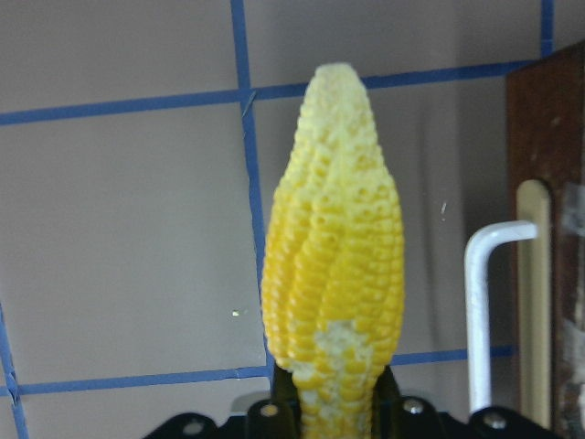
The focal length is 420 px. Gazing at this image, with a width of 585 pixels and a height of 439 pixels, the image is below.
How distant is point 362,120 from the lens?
0.111 metres

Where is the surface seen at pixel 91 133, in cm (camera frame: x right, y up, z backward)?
(-16.9, 7.3, -35.2)

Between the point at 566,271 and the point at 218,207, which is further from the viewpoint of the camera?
the point at 218,207

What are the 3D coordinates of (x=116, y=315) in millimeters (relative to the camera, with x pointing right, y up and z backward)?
(-159, -85, -379)

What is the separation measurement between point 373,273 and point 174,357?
1.043 feet

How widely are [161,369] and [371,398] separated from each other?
307mm

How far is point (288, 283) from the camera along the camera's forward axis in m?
0.119

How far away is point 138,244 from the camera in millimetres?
368

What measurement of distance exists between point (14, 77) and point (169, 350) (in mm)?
265

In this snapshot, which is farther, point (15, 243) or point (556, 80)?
point (15, 243)

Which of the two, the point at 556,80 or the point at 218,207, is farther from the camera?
the point at 218,207

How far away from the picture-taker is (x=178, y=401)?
0.391 metres

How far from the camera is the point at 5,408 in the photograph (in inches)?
15.49

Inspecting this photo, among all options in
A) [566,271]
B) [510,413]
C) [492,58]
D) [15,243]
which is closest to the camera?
[510,413]

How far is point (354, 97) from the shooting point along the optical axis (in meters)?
0.110

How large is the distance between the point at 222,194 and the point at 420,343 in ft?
0.713

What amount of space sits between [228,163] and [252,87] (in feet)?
0.213

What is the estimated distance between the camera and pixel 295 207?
11.6 cm

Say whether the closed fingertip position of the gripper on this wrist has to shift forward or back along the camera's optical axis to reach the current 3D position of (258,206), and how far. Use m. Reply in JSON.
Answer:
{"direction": "forward", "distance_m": 0.200}

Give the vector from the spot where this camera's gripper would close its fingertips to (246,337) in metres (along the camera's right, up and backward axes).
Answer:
(-0.056, -0.047, -0.219)

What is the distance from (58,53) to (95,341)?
0.814 ft

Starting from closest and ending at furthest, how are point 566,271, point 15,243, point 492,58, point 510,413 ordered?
point 510,413
point 566,271
point 492,58
point 15,243

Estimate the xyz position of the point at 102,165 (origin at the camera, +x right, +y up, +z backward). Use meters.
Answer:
(-0.162, 0.047, -0.357)

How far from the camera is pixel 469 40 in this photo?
0.336 meters

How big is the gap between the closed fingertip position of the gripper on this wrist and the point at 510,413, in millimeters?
68

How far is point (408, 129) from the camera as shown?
348 mm

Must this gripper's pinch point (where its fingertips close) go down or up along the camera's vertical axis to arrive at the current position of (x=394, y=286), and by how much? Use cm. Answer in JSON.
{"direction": "up", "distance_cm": 3.9}
